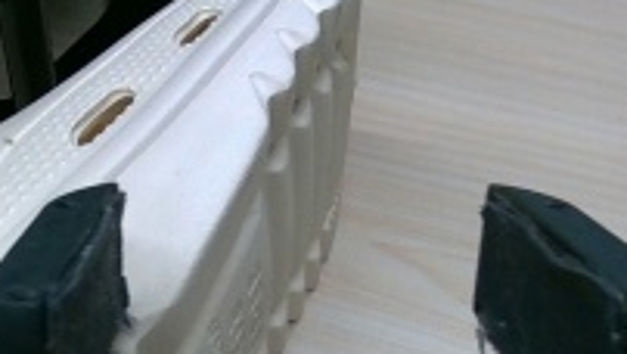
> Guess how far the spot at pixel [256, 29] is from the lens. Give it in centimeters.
Roughly 15.2 centimeters from the viewpoint.
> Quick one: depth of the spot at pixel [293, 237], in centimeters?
Around 18.3 centimeters.
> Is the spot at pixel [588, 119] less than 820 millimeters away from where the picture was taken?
Yes.
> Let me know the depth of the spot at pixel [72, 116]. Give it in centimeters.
14.5 centimeters, roughly.
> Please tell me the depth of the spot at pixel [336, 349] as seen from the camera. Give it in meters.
That's 0.221 meters.
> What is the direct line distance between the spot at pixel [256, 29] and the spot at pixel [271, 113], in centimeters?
2.4 centimeters or so.
